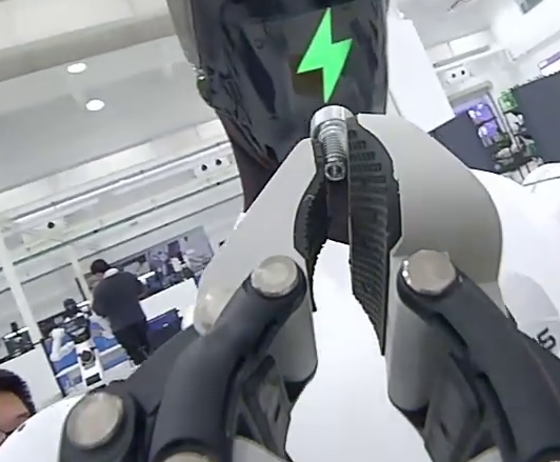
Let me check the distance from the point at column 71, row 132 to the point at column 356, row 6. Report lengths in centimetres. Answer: They're about 698.6 cm apart.
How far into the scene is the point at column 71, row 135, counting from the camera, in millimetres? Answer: That's 6699 mm.
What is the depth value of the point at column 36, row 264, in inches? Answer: Its depth is about 263.3 in.
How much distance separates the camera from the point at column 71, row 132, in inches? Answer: It's 263.7 in away.
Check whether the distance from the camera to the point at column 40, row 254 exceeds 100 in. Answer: Yep.
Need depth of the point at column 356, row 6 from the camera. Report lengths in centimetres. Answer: Approximately 34.4 cm.
